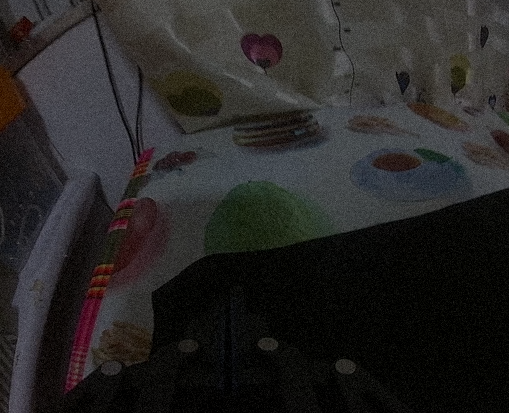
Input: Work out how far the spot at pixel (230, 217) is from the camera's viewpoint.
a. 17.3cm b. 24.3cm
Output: a. 17.3cm
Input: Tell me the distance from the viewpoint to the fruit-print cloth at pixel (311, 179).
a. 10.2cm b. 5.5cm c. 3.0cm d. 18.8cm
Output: d. 18.8cm
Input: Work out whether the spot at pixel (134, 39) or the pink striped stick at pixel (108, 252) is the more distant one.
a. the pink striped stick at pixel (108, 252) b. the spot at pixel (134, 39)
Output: a. the pink striped stick at pixel (108, 252)
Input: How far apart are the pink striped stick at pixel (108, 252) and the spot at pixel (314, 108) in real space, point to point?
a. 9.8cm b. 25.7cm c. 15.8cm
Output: b. 25.7cm
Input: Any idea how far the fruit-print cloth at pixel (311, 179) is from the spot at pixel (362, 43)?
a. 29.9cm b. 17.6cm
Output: b. 17.6cm
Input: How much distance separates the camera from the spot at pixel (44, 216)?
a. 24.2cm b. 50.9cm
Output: a. 24.2cm
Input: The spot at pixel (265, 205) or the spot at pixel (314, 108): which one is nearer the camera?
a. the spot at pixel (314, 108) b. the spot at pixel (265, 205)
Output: b. the spot at pixel (265, 205)
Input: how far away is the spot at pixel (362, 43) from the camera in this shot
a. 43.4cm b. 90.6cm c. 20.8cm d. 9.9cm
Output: c. 20.8cm
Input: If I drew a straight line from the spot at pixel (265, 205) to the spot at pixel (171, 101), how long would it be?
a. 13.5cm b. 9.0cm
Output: a. 13.5cm
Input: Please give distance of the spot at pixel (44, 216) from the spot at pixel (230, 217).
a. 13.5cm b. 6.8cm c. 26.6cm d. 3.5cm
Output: c. 26.6cm
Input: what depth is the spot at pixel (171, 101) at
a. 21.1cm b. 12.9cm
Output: a. 21.1cm
